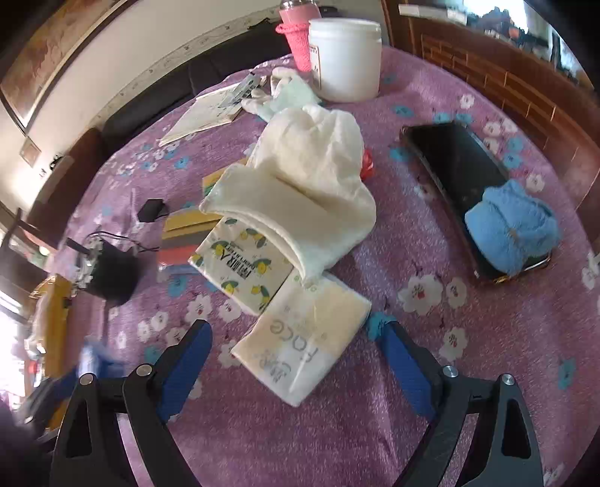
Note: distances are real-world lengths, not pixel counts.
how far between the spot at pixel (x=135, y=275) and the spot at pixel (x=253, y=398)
174 mm or so.
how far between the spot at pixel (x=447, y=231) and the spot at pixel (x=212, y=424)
199 mm or so.
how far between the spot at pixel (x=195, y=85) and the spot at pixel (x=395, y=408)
1547 mm or so.
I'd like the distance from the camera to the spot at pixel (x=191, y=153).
It's about 279 mm away.
